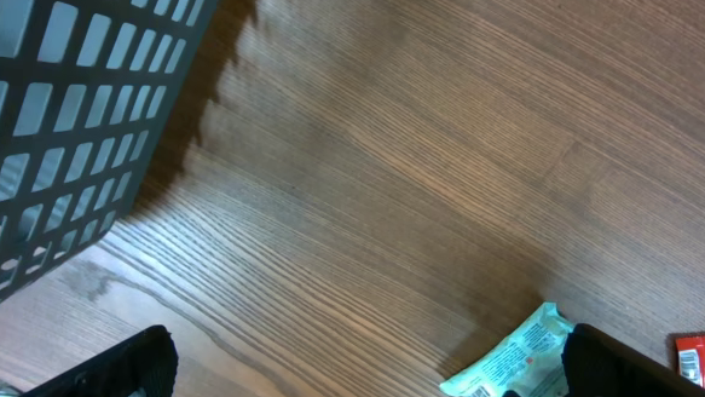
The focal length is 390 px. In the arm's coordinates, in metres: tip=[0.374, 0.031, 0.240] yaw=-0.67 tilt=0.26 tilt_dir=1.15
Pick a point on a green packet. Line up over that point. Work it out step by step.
Green packet: at (520, 368)
Going straight down, the gripper lands at: (388, 186)
Error right in the image ≈ 0.121 m
Error up in the image ≈ -0.156 m
Image right, in the arm's axes = (cos(yaw), sin(yaw)) = (cos(-0.67), sin(-0.67)) = (0.784, -0.621)
Image up, in the arm's axes = (-sin(yaw), cos(yaw)) = (0.621, 0.784)
Move = error right · image right + error up · image up = 0.121 · (0.784, -0.621) + (-0.156) · (0.621, 0.784) = (-0.002, -0.197) m
Goal = tip + move = (0.374, 0.031) + (-0.002, -0.197) = (0.372, -0.166) m
Distance to move = √((-0.002)² + (-0.197)²) = 0.197 m
Lined up to begin with (within 0.02 m)? 0.197 ≥ 0.02, so no
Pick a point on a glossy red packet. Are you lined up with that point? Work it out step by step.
Glossy red packet: at (694, 346)
Going straight down, the gripper lands at: (388, 186)
Error right in the image ≈ 0.281 m
Error up in the image ≈ -0.139 m
Image right, in the arm's axes = (cos(yaw), sin(yaw)) = (cos(-0.67), sin(-0.67)) = (0.784, -0.621)
Image up, in the arm's axes = (-sin(yaw), cos(yaw)) = (0.621, 0.784)
Move = error right · image right + error up · image up = 0.281 · (0.784, -0.621) + (-0.139) · (0.621, 0.784) = (0.134, -0.283) m
Goal = tip + move = (0.374, 0.031) + (0.134, -0.283) = (0.508, -0.252) m
Distance to move = √(0.134² + (-0.283)²) = 0.313 m
Lined up (within 0.02 m)? 0.313 ≥ 0.02, so no
